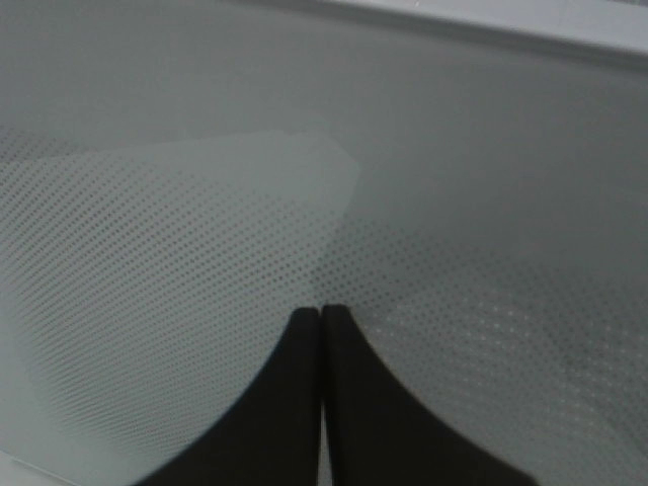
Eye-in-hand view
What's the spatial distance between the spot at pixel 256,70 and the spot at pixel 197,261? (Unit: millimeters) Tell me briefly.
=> Straight-line distance, the spot at pixel 256,70 to the spot at pixel 197,261: 63 millimeters.
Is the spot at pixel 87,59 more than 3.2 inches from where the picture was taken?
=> yep
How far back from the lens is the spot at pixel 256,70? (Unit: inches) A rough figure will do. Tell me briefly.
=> The z-distance from the camera to the spot at pixel 256,70 is 5 inches.
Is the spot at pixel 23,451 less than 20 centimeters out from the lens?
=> nope
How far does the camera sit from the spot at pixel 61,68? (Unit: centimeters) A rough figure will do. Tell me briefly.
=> Measured from the camera, the spot at pixel 61,68 is 15 centimeters away.
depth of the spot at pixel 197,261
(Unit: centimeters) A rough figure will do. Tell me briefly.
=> The distance between the lens and the spot at pixel 197,261 is 16 centimeters.
